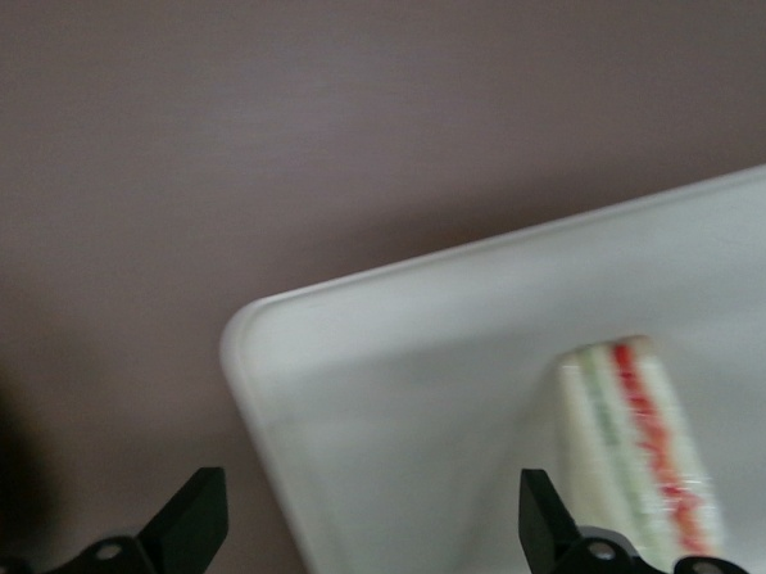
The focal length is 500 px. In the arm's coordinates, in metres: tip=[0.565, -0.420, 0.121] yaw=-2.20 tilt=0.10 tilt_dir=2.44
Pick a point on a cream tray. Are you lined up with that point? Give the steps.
Cream tray: at (411, 373)
Spot straight below the gripper: (392, 351)
Error right in the image: about 0.010 m
Error up in the image: about -0.014 m
Image right, in the arm's axes = (cos(yaw), sin(yaw)) = (cos(-2.20), sin(-2.20)) = (-0.589, -0.808)
Image up, in the arm's axes = (-sin(yaw), cos(yaw)) = (0.808, -0.589)
Move = error right * image right + error up * image up = 0.010 * (-0.589, -0.808) + (-0.014) * (0.808, -0.589) = (-0.017, 0.000) m
Target = tip + move = (0.565, -0.420) + (-0.017, 0.000) = (0.548, -0.420) m
Length of the move = sqrt((-0.017)^2 + 0.000^2) = 0.017 m
Lined up (within 0.02 m)? 0.017 < 0.02, so yes
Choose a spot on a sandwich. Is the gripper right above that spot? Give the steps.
Sandwich: at (640, 450)
Spot straight below the gripper: (392, 351)
Error right in the image: about 0.115 m
Error up in the image: about -0.026 m
Image right, in the arm's axes = (cos(yaw), sin(yaw)) = (cos(-2.20), sin(-2.20)) = (-0.589, -0.808)
Image up, in the arm's axes = (-sin(yaw), cos(yaw)) = (0.808, -0.589)
Move = error right * image right + error up * image up = 0.115 * (-0.589, -0.808) + (-0.026) * (0.808, -0.589) = (-0.089, -0.078) m
Target = tip + move = (0.565, -0.420) + (-0.089, -0.078) = (0.476, -0.498) m
Length of the move = sqrt((-0.089)^2 + (-0.078)^2) = 0.118 m
Lined up (within 0.02 m)? 0.118 >= 0.02, so no
